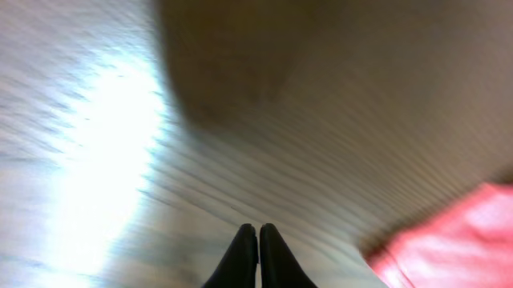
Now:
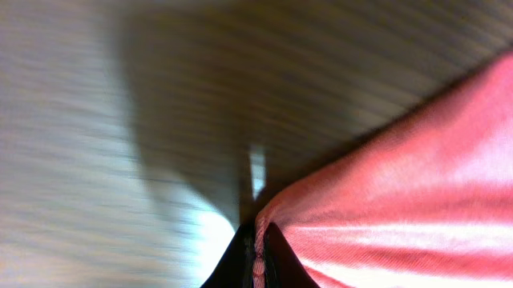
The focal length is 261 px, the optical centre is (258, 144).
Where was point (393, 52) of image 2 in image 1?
[407, 134]
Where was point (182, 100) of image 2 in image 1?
[320, 139]
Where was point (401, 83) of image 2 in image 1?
[405, 147]
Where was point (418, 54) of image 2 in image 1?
[415, 137]
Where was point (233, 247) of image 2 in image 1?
on the gripper
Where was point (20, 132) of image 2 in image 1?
[238, 140]
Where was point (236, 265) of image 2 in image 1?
on the gripper
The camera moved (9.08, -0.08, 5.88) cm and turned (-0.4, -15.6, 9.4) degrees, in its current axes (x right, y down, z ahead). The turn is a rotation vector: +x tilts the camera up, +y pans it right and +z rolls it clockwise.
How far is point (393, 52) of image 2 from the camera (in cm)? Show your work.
Same point in image 1: (407, 134)
Lens distortion: small
Without the rotation = (407, 134) rotated by (0.4, 15.6, -9.4) degrees = (517, 93)
Shift in x = 517 - 393 = 124 px
Pixels from centre = 517 - 258 = 259 px
Depth = (focal length × move right - pixels from centre × move ahead) / shift = (261 × 9.08 - 259 × 5.88) / 124 = (2369.88 - 1522.92) / 124 = 846.96 / 124 = 6.8 cm
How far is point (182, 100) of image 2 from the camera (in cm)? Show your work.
Same point in image 1: (320, 139)
Lens distortion: small
Without the rotation = (320, 139) rotated by (0.4, 15.6, -9.4) degrees = (400, 119)
Shift in x = 400 - 182 = 218 px
Pixels from centre = 400 - 258 = 142 px
Depth = (focal length × move right - pixels from centre × move ahead) / shift = (261 × 9.08 - 142 × 5.88) / 218 = (2369.88 - 834.96) / 218 = 1534.92 / 218 = 7.0 cm
